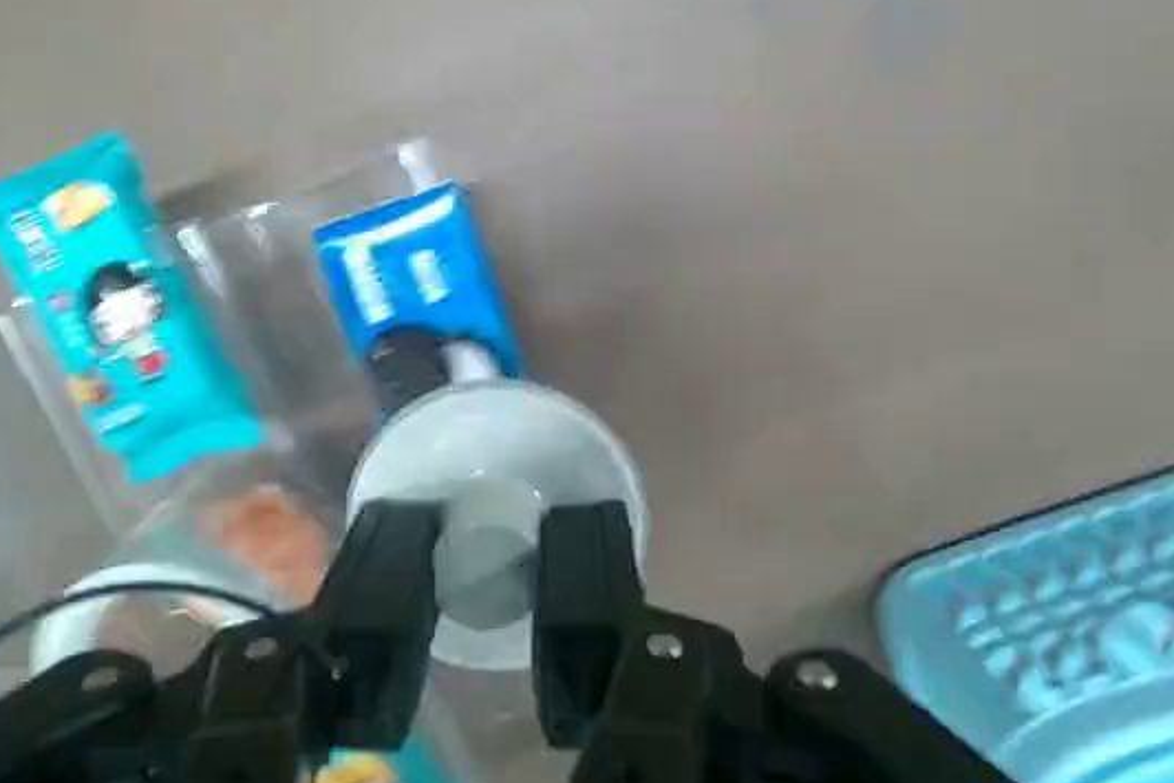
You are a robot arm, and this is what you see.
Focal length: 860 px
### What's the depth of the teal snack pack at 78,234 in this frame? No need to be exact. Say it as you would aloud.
thirty centimetres

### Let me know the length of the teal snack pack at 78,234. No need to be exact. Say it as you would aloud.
twelve centimetres

